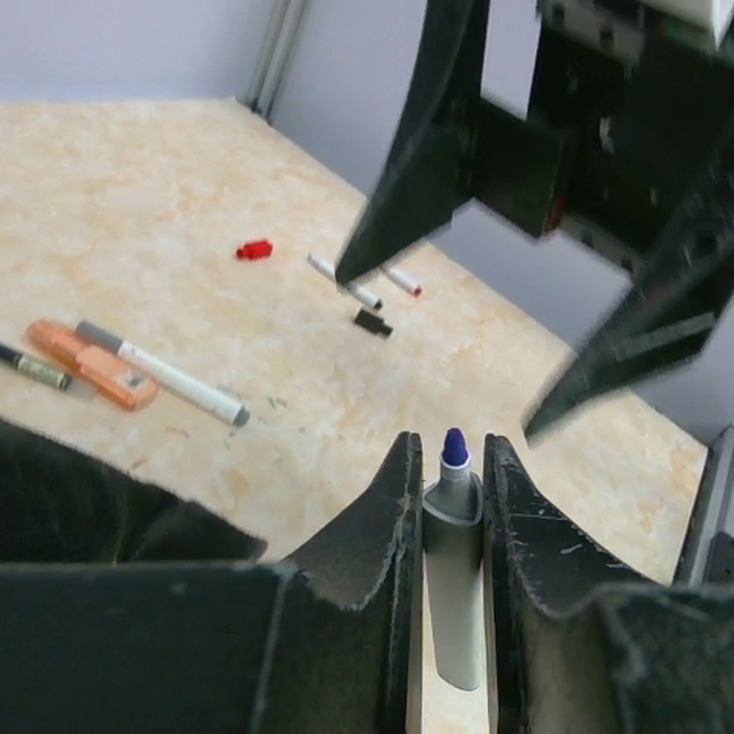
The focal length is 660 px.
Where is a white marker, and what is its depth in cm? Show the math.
Location: (185, 386)
Endpoints: (80, 324), (247, 420)
Apparent size = √((247 − 80)² + (420 − 324)²) = 193 px
True size ≈ 12.3 cm
Distance from the camera = focal length × true size / apparent size = 660 × 12.3 / 193 = 42.1 cm
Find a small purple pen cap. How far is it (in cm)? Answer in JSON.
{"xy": [456, 454], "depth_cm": 12.2}
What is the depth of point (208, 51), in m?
0.772
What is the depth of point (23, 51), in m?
0.597
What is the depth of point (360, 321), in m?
0.579
